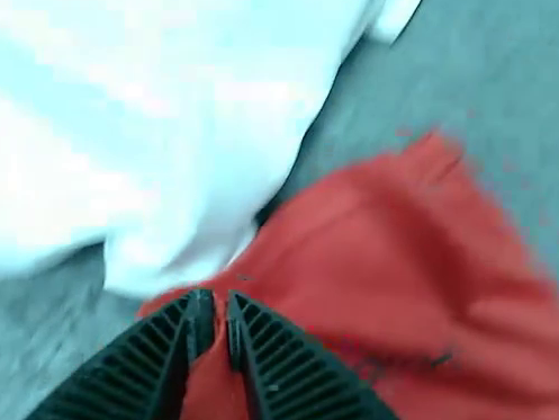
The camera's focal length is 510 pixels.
So how far away from us is pixel (417, 135) in this picture?
[A] 6.2 in
[B] 9.4 in
[C] 14.3 in
B
In this image, which is closer: pixel (348, 243) or pixel (98, 413)?
[A] pixel (348, 243)
[B] pixel (98, 413)
B
the depth at pixel (314, 298)?
[A] 5.5 in
[B] 7.9 in
B
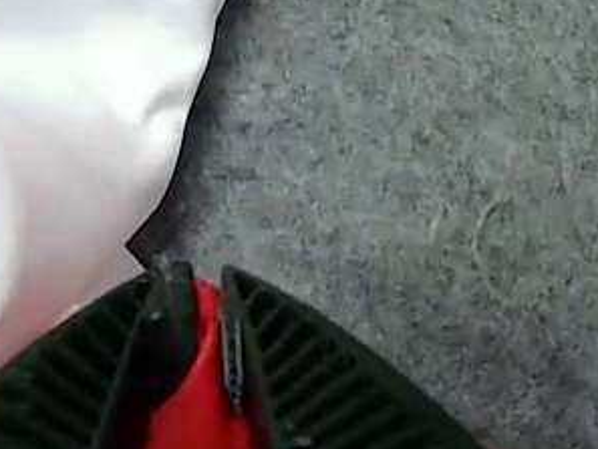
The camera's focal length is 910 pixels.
So how far away from us is pixel (238, 325) in this picture?
[A] 17.6 in
[B] 9.3 in
[C] 4.9 in
C
In this image, which is closer: pixel (121, 27) or pixel (170, 435)?
[A] pixel (121, 27)
[B] pixel (170, 435)
B
the depth at pixel (107, 133)?
[A] 8.2 in
[B] 1.8 in
[C] 3.8 in
A
